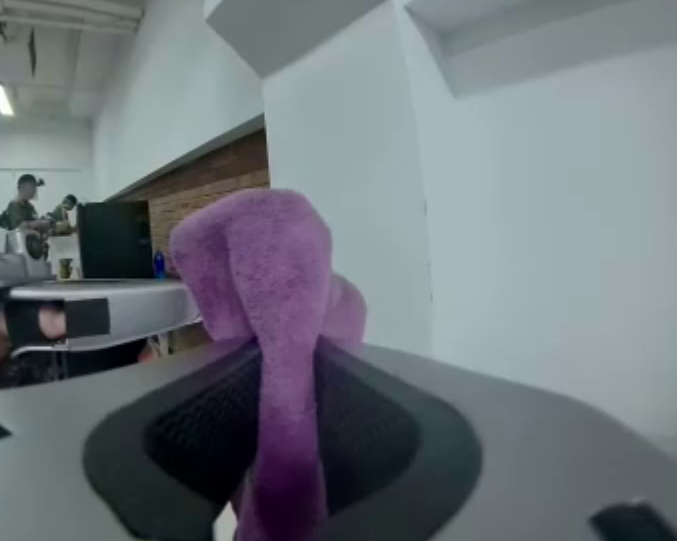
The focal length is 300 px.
* **3D distance between the cloth at pixel (275, 343) and pixel (147, 291):** 0.089 metres
* **pixel (125, 319) distance from viewpoint:** 0.137 metres
* **pixel (197, 435) distance from pixel (429, 171):** 0.463 metres
* **depth diff pixel (279, 101) - pixel (197, 435):** 0.546 metres
* **pixel (477, 151) depth:** 0.535 metres
